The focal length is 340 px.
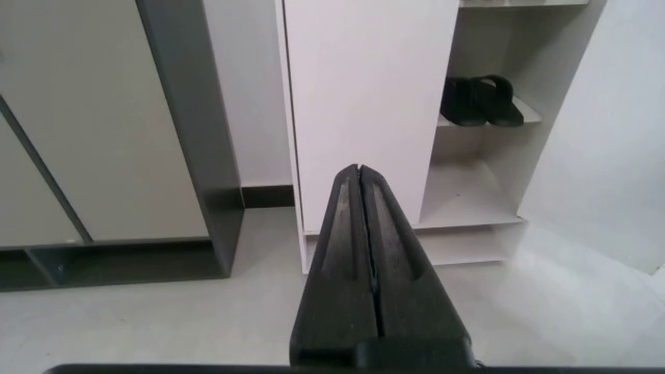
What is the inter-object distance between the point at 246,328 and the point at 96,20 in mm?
545

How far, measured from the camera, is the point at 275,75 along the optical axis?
71.8 cm

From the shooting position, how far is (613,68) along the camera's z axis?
1.557 feet

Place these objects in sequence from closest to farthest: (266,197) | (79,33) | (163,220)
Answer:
(79,33)
(163,220)
(266,197)

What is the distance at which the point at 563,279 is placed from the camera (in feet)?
2.319

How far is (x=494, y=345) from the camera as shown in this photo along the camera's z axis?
614 mm

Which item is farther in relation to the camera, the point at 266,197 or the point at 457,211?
the point at 266,197

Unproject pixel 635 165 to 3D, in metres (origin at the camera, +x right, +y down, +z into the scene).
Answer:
(0.457, -0.039, 0.507)

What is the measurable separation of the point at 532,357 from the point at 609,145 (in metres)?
0.381

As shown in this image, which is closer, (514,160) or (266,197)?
(514,160)

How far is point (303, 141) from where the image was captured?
0.533 meters

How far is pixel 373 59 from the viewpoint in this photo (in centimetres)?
46.3

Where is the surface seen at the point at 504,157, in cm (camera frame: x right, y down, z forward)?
(36.6, -7.2, 71.8)

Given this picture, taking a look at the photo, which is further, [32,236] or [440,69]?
[32,236]

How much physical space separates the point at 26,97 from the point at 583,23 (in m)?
0.801

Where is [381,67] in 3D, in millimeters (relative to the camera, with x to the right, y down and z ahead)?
(69, -172, 469)

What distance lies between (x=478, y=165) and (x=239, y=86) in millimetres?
572

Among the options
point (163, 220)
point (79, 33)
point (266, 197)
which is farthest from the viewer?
point (266, 197)

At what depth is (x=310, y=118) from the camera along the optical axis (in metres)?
0.511

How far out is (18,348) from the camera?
632 millimetres

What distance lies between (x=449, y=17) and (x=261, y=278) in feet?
1.934

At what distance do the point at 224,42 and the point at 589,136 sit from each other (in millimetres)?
667

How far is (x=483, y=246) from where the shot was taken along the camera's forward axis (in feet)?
2.380
